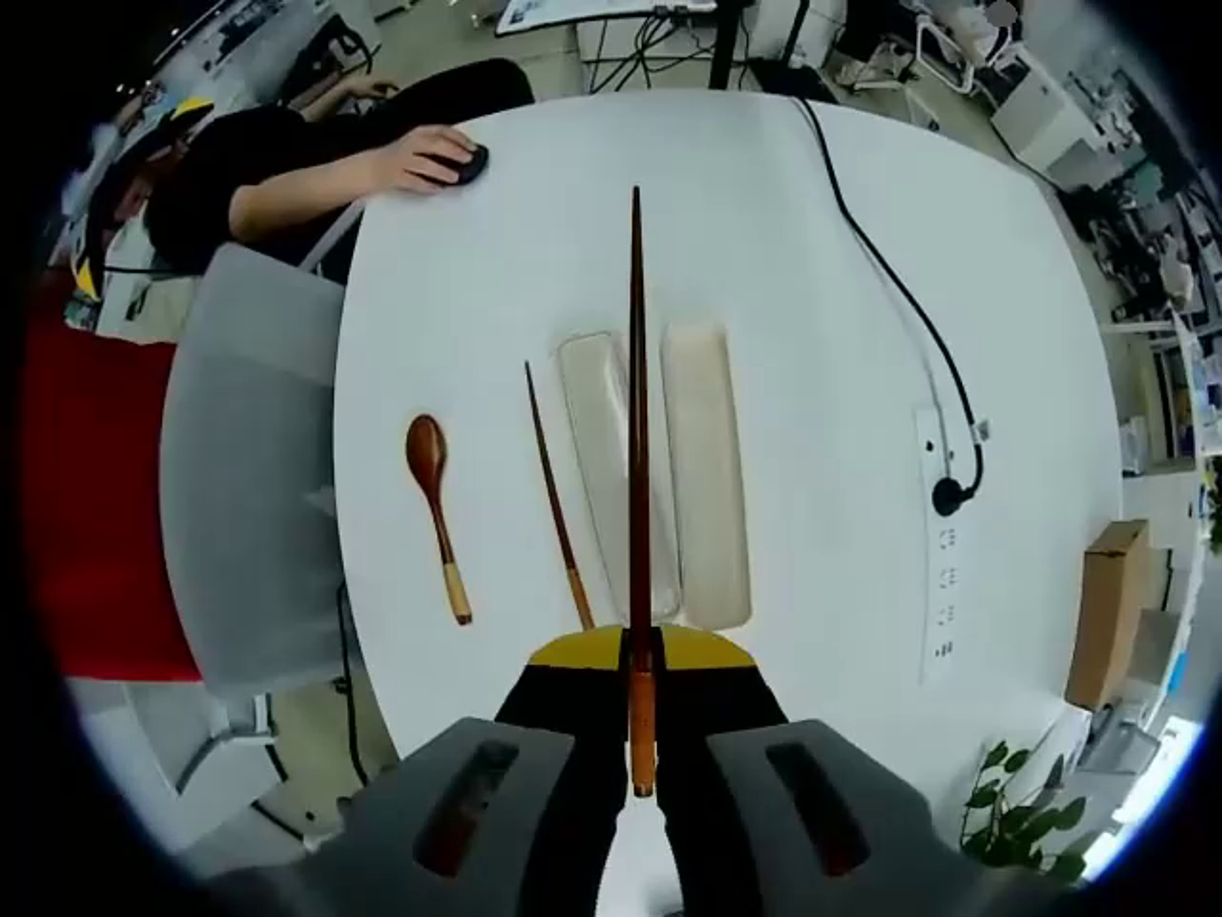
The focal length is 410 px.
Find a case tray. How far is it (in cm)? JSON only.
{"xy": [594, 449], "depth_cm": 32.1}
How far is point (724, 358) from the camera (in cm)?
30.7
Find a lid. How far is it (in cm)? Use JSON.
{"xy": [705, 470], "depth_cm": 30.4}
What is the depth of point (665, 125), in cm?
35.8
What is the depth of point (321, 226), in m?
0.47
